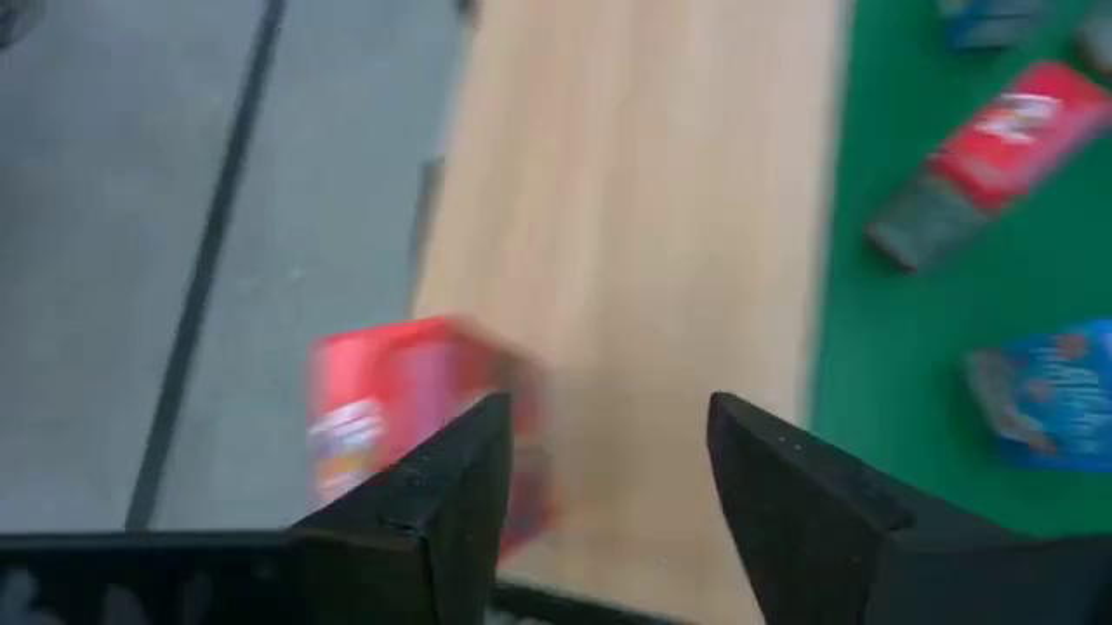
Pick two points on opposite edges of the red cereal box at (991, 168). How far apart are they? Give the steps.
True span ≈ 4.4 cm
Edge pixels: (957, 129), (1017, 199)
Span in the image = √((1017 − 957)² + (199 − 129)²) = 92 px
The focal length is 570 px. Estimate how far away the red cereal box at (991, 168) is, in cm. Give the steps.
Distance = focal length × true span / span in the image = 570 × 4.4 / 92 = 27.3 cm
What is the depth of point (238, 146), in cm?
154.9
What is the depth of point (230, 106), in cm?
158.4
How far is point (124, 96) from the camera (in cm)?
167.4
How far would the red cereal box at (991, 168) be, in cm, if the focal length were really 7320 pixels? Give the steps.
Distance = focal length × true span / span in the image = 7320 × 4.4 / 92 = 350.1 cm
